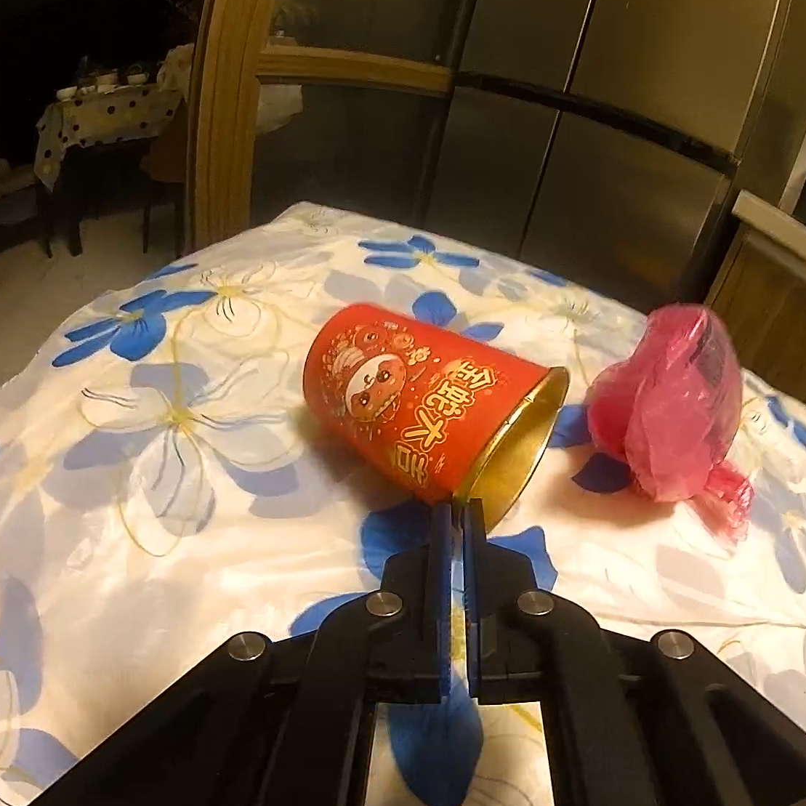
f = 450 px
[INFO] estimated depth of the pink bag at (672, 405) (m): 0.153
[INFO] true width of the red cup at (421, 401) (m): 0.053
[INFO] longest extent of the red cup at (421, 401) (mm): 97
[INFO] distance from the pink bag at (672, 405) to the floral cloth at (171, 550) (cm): 18.4
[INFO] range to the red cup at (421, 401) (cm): 13.3
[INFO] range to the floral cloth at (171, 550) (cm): 12.2
